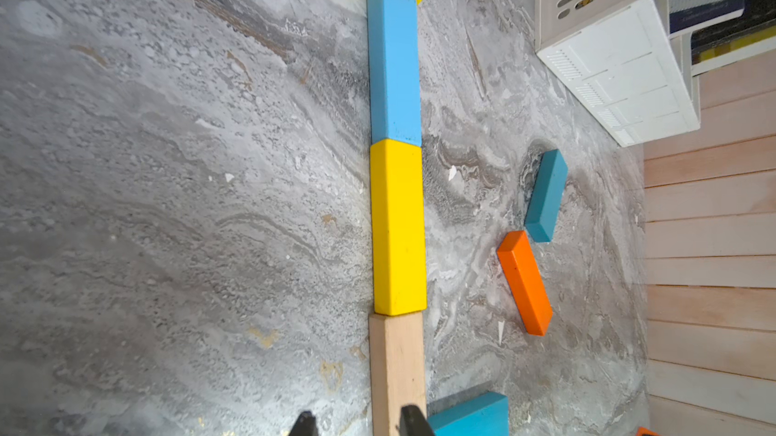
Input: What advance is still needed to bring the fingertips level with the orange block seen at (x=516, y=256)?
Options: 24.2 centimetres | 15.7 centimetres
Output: 15.7 centimetres
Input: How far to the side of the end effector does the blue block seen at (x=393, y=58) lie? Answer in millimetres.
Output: Right 19 millimetres
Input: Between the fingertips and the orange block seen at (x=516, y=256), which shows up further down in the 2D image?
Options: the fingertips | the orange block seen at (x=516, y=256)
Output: the fingertips
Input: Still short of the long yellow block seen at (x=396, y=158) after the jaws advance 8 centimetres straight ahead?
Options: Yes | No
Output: Yes
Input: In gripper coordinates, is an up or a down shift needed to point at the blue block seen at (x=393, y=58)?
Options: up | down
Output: up
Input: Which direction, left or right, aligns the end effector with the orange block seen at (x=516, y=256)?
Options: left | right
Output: right
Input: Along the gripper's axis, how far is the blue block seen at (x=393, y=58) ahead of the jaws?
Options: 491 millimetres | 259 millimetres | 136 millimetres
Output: 136 millimetres
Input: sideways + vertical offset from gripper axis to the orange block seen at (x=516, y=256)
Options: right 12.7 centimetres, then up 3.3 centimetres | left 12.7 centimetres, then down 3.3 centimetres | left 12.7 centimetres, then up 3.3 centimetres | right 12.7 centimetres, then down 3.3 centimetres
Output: right 12.7 centimetres, then down 3.3 centimetres
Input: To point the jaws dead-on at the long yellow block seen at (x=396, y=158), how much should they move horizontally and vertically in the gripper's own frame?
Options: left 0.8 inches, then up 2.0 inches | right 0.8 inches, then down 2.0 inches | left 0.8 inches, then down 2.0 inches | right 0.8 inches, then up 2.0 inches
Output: right 0.8 inches, then up 2.0 inches
